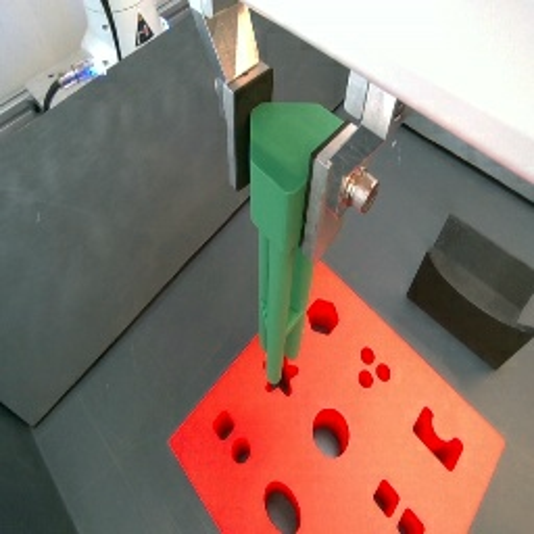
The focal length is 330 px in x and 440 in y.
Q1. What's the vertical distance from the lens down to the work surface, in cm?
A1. The camera is 37.7cm above the work surface.

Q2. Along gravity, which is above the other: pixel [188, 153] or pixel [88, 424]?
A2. Of pixel [188, 153] and pixel [88, 424], pixel [188, 153] is higher.

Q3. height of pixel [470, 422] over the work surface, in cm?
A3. Pixel [470, 422] is 4.8cm above the work surface.

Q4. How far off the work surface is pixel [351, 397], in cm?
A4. Measured up from the work surface, pixel [351, 397] is at 4.9cm.

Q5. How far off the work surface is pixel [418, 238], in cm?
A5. Pixel [418, 238] is 0.0cm above the work surface.

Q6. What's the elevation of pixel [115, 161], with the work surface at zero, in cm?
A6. Measured up from the work surface, pixel [115, 161] is at 15.6cm.

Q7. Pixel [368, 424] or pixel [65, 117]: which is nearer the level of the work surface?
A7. The one that's lower is pixel [368, 424].

